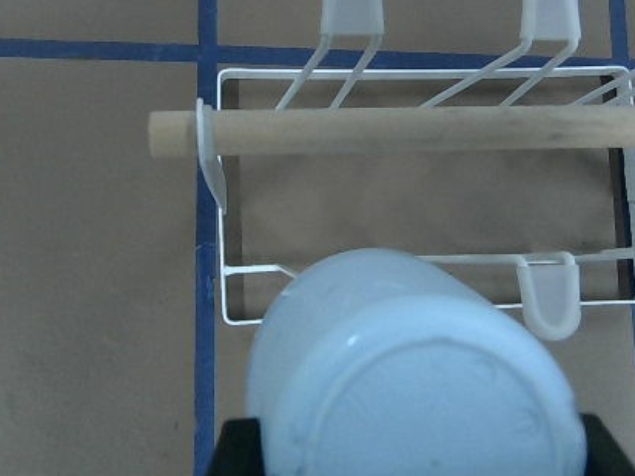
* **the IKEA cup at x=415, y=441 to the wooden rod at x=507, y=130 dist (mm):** 112
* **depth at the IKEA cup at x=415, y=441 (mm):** 131
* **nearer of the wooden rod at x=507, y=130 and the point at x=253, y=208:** wooden rod at x=507, y=130
